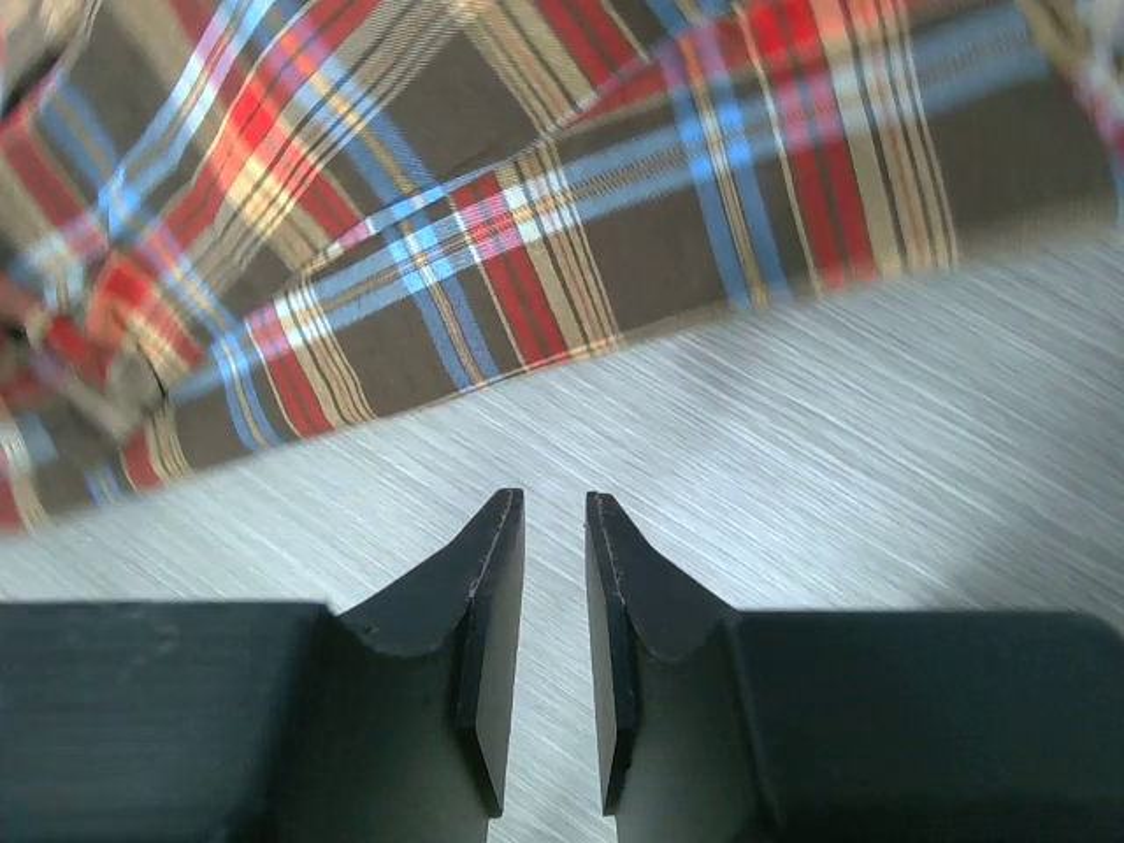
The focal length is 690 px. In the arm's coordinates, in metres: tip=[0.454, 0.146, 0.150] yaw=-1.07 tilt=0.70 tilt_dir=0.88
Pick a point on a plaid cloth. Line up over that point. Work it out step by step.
Plaid cloth: at (294, 218)
Spot straight below the gripper: (656, 393)
Gap right in the picture ~ -0.157 m
Gap up in the picture ~ 0.068 m
Picture right, in the arm's axes = (cos(yaw), sin(yaw)) = (cos(-1.07), sin(-1.07)) = (0.480, -0.877)
Picture up, in the arm's axes = (-sin(yaw), cos(yaw)) = (0.877, 0.480)
Move = gap right * picture right + gap up * picture up = -0.157 * (0.480, -0.877) + 0.068 * (0.877, 0.480) = (-0.016, 0.170) m
Goal = tip + move = (0.454, 0.146) + (-0.016, 0.170) = (0.438, 0.316) m
Length of the move = sqrt((-0.016)**2 + 0.170**2) = 0.171 m
Lined up before the move (within 0.02 m)? 0.171 >= 0.02, so no
